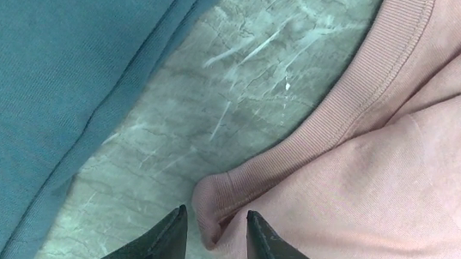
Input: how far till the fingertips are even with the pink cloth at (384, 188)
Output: Looks like 2.1 centimeters.
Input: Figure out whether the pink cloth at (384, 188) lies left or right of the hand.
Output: Right, I think.
